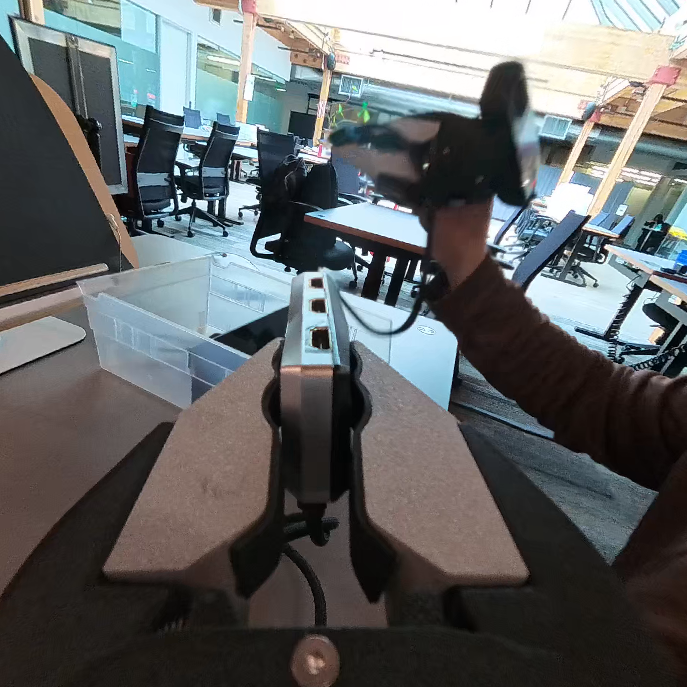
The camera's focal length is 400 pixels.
> depth of the grey metal switch seen at (309, 379)
Use millimeters.
Somewhere near 97 millimetres.
> How much is the distance from the grey metal switch seen at (309, 379) to the spot at (508, 388) in millimeters?
About 452 millimetres apart.
> Please report the distance between the lens and the brown sleeve seen at (567, 368). Use millimeters.
Approximately 467 millimetres.
> Need to know how much deeper the white box seen at (426, 358) is than the spot at (144, 521). Use millimeters.
622 millimetres.
> what is distance of the spot at (508, 388) to the camera
Use millimeters.
Its depth is about 496 millimetres.
